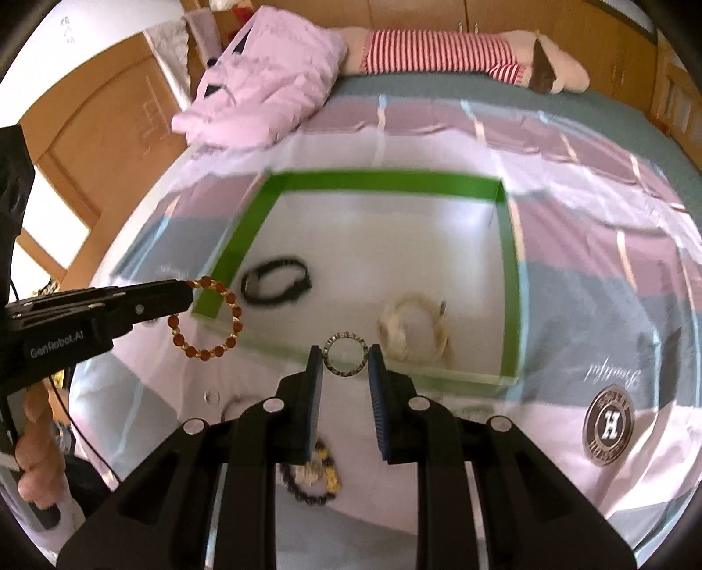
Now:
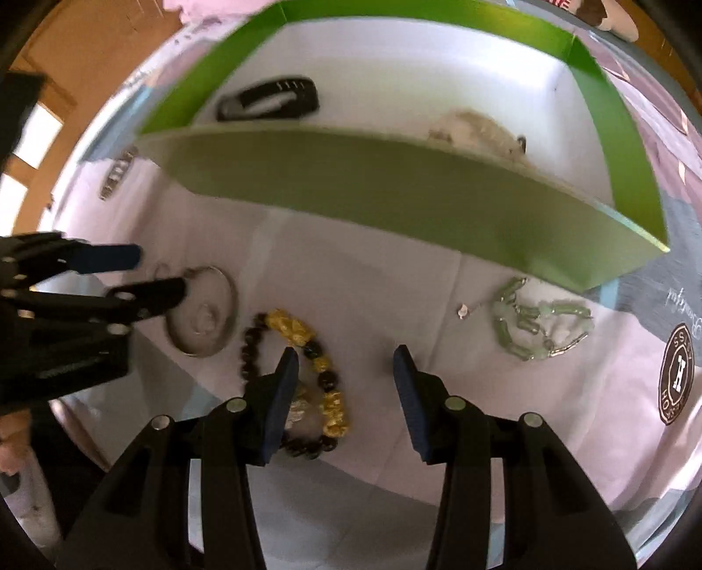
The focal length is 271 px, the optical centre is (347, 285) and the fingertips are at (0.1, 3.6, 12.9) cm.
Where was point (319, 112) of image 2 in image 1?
[311, 290]
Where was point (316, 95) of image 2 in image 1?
[308, 278]
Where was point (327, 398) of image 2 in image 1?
[328, 471]
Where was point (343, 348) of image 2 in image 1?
[336, 443]
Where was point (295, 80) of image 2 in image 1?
[293, 261]
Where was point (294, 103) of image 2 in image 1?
[293, 288]
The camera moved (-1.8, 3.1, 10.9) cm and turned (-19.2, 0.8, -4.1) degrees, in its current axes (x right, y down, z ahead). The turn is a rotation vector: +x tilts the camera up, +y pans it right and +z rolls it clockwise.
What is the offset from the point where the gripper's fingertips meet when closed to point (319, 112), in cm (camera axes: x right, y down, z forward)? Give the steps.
Match in image 1: (311, 290)
Lens distortion: too large to triangulate
Estimated depth ≈ 17.0 cm
Right of the camera ≈ -2.1 cm
Down from the camera ≈ -12.8 cm
From the fingertips = (right, down, depth) - fingertips = (-2.1, -12.8, 17.0) - (0.1, 3.6, 12.9) = (-2.2, -16.4, 4.1) cm
Between the fingers? no
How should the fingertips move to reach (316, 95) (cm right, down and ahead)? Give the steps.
Match in image 1: (308, 278)
Lens distortion: too large to triangulate
Estimated depth ≈ 16.3 cm
Right of the camera ≈ -2.2 cm
Down from the camera ≈ -14.0 cm
From the fingertips = (right, down, depth) - fingertips = (-2.2, -14.0, 16.3) - (0.1, 3.6, 12.9) = (-2.3, -17.6, 3.4) cm
Between the fingers? no
